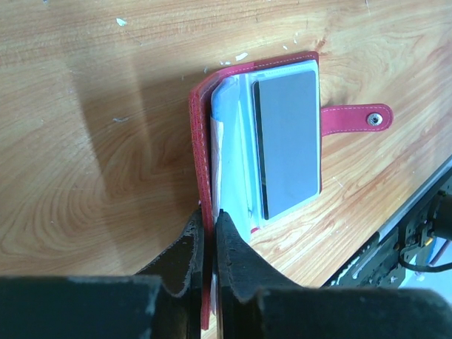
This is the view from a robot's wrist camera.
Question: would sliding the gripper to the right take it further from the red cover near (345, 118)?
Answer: no

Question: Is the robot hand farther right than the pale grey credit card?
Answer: no

